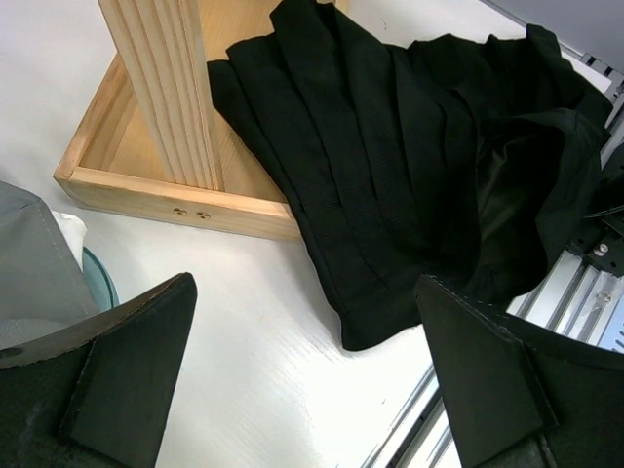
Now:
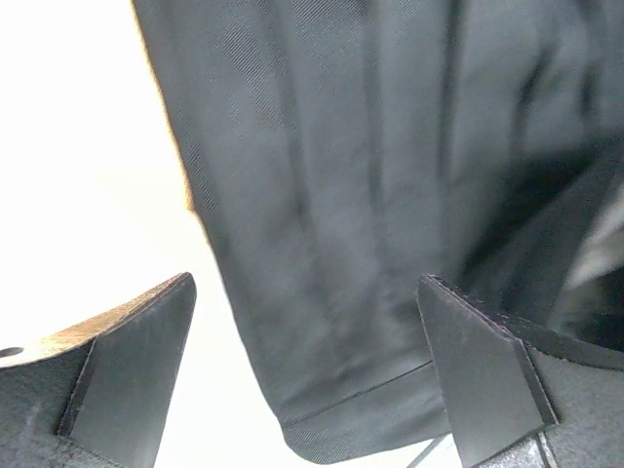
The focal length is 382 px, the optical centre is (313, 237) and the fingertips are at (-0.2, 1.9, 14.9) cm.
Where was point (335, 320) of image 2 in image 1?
[364, 257]
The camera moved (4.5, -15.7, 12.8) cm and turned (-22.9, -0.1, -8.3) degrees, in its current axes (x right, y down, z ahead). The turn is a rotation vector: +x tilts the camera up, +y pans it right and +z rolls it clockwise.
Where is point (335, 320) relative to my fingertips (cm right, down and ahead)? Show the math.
Same point in image 1: (364, 257)
Lens distortion: small
Corrected for the turn = (364, 257) rotated by (22.9, 0.1, 8.3) degrees = (376, 107)
Parallax in y = 107 - 320 = -213 px
Pixels from centre = 107 - 237 = -130 px
Depth = (focal length · move down - pixels from centre · move ahead) / parallax = (382 · (-15.7) - (-130) · 12.8) / (-213) = (-5997.4 - (-1664)) / (-213) = -4333.4 / (-213) = 20.3 cm
Right of the camera = (x - centre x) · depth / focal length = (335 - 313) · 20.3 / 382 = 1.2 cm
Down from the camera = (y - centre y) · depth / focal length = (320 - 237) · 20.3 / 382 = 4.4 cm
Offset = (right, down, depth) - fingertips = (1.2, 4.4, 20.3) - (-0.2, 1.9, 14.9) = (1.4, 2.5, 5.4) cm
If I closed now, would that point be between the fingertips? no
